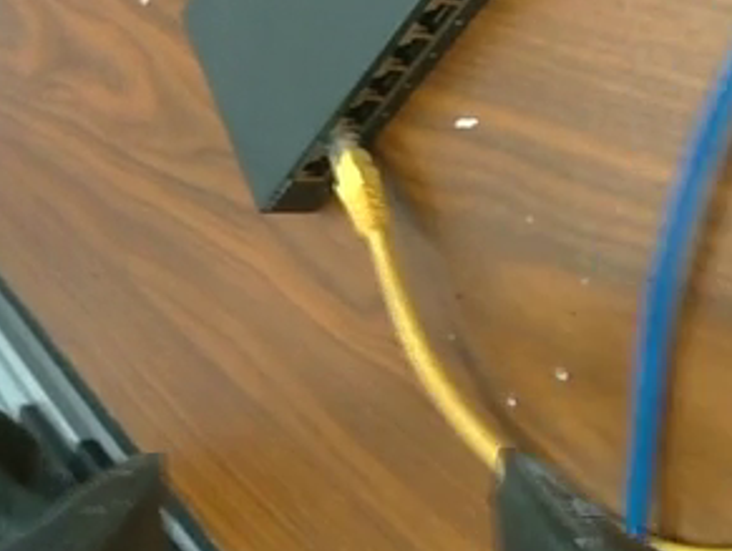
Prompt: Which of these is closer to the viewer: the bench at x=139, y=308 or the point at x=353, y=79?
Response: The point at x=353, y=79 is closer to the camera.

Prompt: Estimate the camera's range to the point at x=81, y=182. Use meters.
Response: Its depth is about 0.549 meters.

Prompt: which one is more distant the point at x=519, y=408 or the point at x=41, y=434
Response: I think the point at x=41, y=434.

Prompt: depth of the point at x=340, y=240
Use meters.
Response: Maybe 0.370 meters.

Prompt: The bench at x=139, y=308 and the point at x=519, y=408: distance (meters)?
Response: That's roughly 0.257 meters.

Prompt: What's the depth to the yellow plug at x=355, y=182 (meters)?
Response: It's 0.328 meters away.

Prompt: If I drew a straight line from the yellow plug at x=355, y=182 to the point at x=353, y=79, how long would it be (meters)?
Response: The distance is about 0.033 meters.

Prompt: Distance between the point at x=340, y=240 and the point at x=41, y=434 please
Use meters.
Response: roughly 0.321 meters

